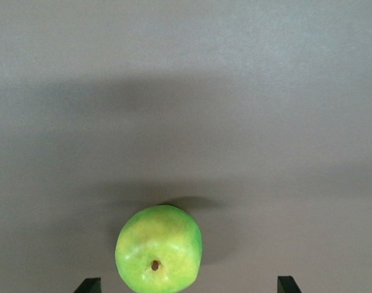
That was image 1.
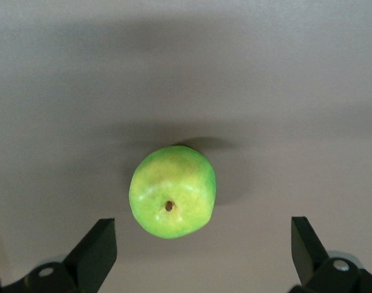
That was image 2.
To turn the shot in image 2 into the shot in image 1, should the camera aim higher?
yes

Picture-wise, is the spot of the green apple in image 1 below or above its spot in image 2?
below

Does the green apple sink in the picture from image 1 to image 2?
no

